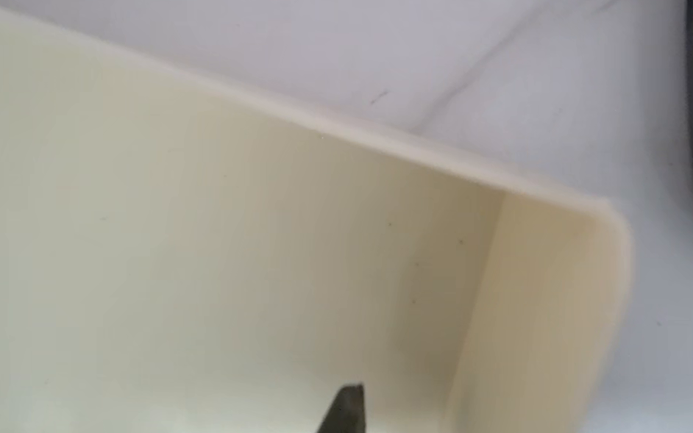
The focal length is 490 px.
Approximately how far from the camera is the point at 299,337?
12.4 centimetres

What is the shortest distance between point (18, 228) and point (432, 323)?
0.331 feet

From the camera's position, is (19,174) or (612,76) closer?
(612,76)

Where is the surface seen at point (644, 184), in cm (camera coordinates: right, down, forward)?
(6.6, -0.7, 10.1)

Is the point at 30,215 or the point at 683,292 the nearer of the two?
the point at 683,292

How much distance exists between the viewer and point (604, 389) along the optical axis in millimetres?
111

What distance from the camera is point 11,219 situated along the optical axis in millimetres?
132

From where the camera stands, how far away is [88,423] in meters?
0.138

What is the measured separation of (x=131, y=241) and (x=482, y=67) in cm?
9.1

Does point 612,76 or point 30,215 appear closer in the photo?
point 612,76

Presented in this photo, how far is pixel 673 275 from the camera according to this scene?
104 millimetres

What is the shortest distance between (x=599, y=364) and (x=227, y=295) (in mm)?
87

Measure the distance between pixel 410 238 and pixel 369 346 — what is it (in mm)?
26

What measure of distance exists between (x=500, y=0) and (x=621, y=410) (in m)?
0.090

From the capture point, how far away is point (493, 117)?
105 millimetres

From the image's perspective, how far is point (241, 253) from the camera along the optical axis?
12.3 centimetres

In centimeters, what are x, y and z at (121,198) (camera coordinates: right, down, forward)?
(-5.2, -0.5, 12.6)

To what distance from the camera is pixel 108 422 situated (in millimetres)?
137

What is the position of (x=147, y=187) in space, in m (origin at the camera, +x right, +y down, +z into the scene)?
(-0.046, -0.008, 0.125)

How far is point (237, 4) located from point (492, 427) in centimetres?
9.5

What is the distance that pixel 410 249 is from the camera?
115 mm
